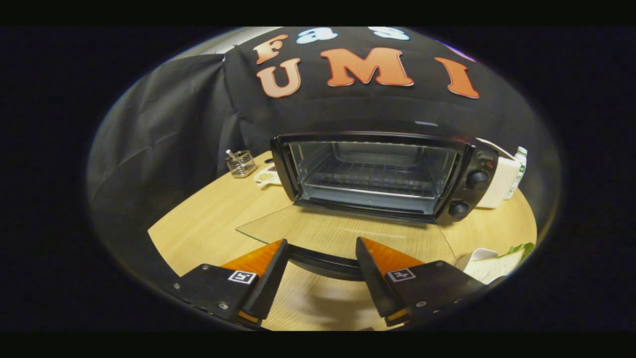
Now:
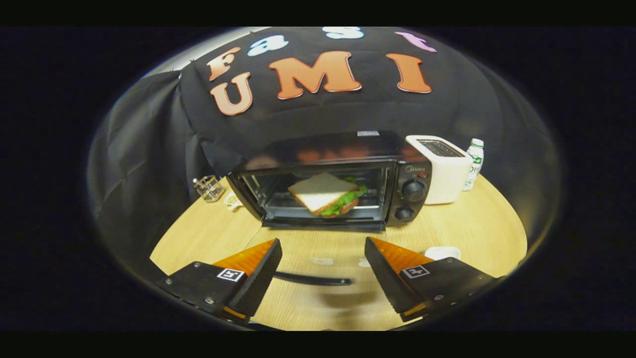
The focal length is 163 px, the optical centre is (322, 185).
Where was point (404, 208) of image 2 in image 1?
[462, 202]
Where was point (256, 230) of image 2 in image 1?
[284, 211]
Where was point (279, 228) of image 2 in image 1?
[314, 211]
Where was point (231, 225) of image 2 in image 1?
[256, 204]
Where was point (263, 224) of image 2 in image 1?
[295, 204]
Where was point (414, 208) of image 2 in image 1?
[470, 203]
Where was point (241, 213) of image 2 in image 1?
[271, 191]
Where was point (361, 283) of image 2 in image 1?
hidden
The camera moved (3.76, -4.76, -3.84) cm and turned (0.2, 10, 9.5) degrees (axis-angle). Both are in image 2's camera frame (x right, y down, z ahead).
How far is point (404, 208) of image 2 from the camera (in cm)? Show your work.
In image 1: (462, 202)
Lens distortion: too large to triangulate
Estimated depth ~ 25.6 cm
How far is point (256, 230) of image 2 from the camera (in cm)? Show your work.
In image 1: (284, 211)
Lens distortion: too large to triangulate
Estimated depth ~ 39.9 cm
